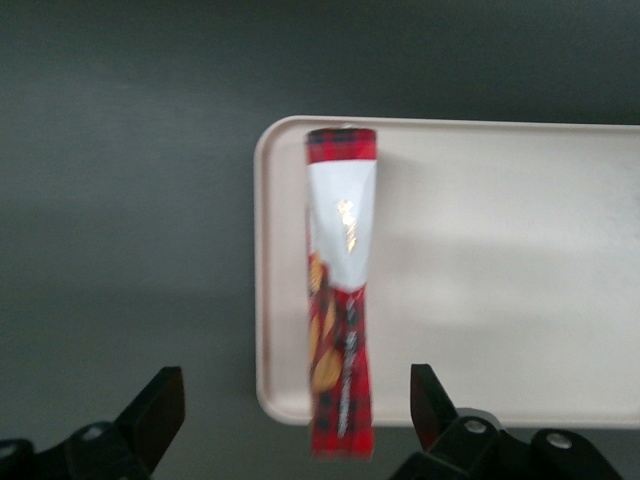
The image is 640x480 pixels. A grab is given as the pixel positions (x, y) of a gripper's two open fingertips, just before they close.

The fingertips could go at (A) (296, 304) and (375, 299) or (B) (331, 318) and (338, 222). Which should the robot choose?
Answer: A

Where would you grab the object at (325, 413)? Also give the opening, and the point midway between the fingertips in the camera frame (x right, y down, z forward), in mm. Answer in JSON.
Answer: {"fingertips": [[293, 288], [378, 288]], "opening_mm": 56, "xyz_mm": [9, 28, 254]}

